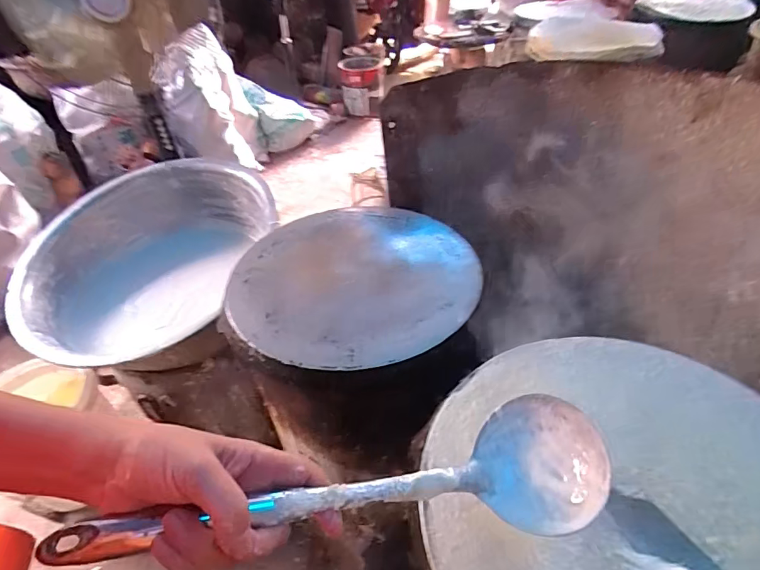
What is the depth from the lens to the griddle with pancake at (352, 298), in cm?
67.7
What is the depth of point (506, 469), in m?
0.264
